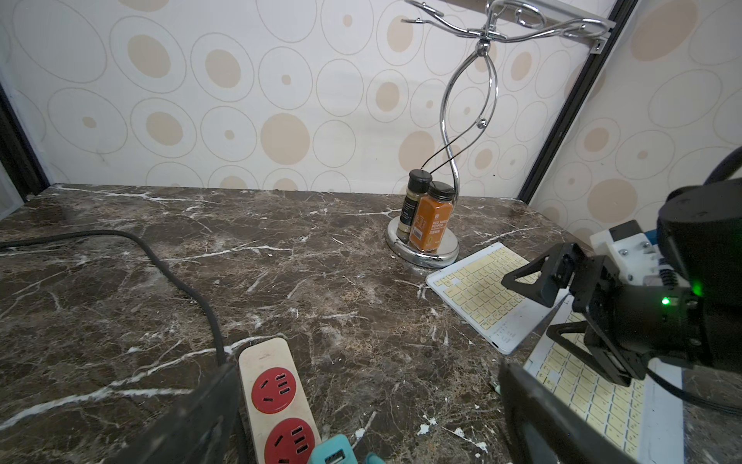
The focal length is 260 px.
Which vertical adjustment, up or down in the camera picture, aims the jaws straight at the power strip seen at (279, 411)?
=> down
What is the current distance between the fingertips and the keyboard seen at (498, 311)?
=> 360 mm
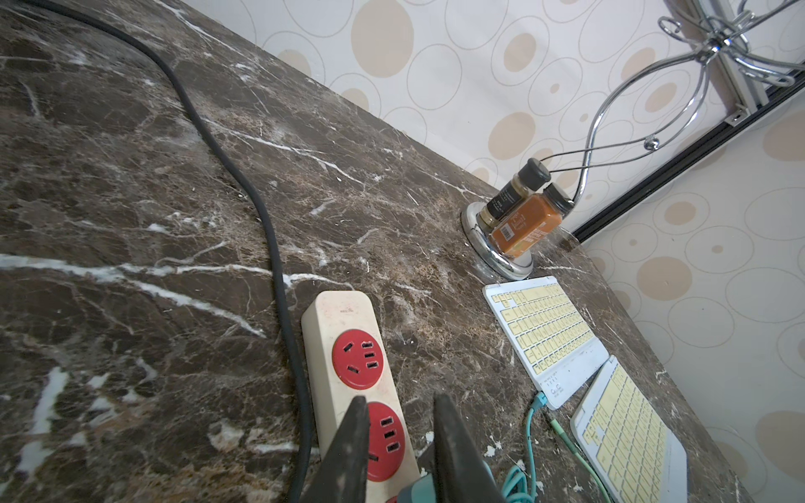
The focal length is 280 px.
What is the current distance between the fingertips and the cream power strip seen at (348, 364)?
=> 90 mm
